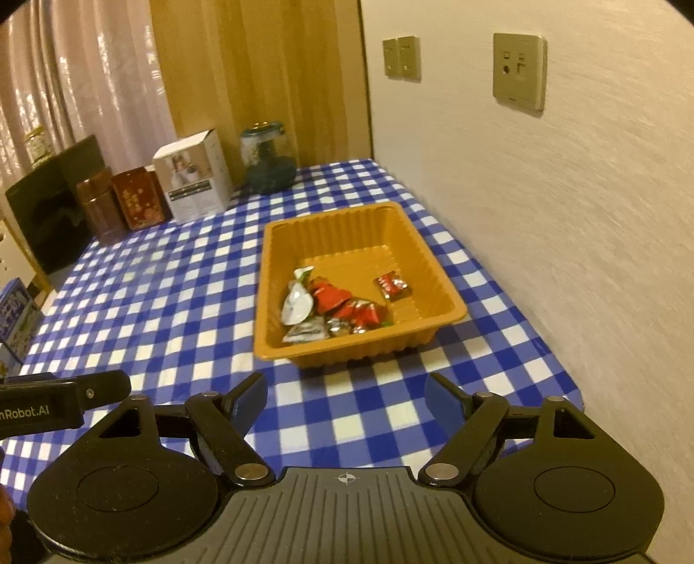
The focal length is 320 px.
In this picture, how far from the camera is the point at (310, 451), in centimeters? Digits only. 28.8
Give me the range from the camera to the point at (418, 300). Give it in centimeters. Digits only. 41.0
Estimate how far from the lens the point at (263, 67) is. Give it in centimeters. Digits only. 62.6
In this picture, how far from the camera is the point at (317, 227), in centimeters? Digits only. 50.3
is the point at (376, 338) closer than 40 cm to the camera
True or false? True.
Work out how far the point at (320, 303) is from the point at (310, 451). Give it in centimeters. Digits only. 17.5
